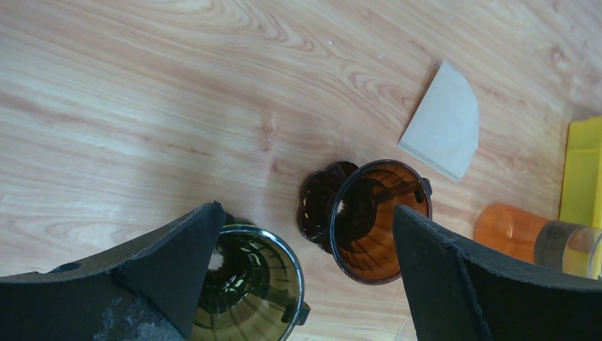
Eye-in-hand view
The real-world distance between the point at (86, 275) and the point at (328, 22) is approximately 31 cm.
The point at (265, 209) lies at roughly 30 cm from the camera.
Between the point at (86, 275) and the point at (66, 195), the one that lies farther from the camera is the point at (66, 195).
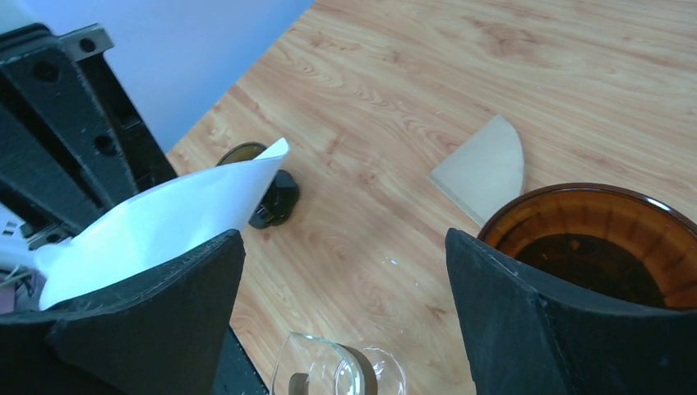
The real-world distance between the point at (200, 109) and the point at (33, 298) is approximately 49 cm.
The point at (224, 188) lies at roughly 15 cm from the camera.
Between the point at (33, 298) and the point at (659, 306), the one that lies farther from the camera is the point at (33, 298).
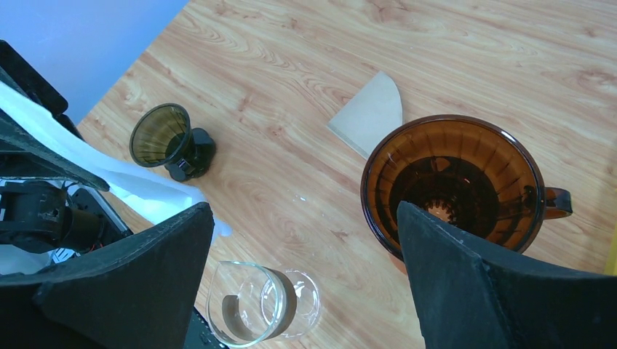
The real-world distance between the point at (22, 115) and the point at (71, 270) is approximately 12 cm.
The point at (365, 75) lies at roughly 49 cm from the camera.
Between the point at (567, 22) and the point at (71, 270), the one that lies farther from the camera is the point at (567, 22).
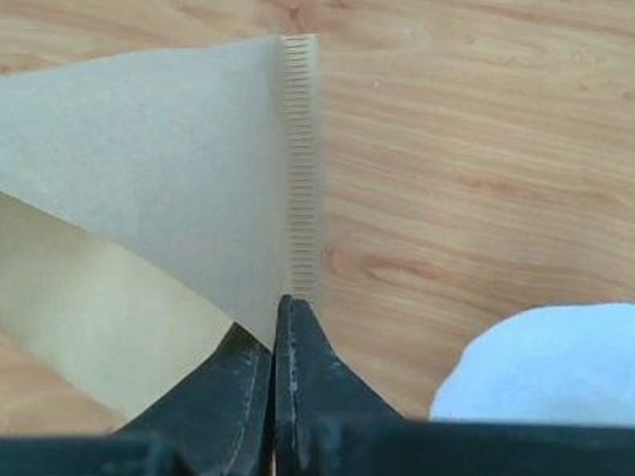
The real-world distance between the point at (74, 114) and the point at (77, 367) is approximately 7 cm.
The point at (74, 114) lies at roughly 14 cm from the camera.
Between the point at (554, 162) and the point at (137, 358), the one that lies farther from the camera is the point at (554, 162).
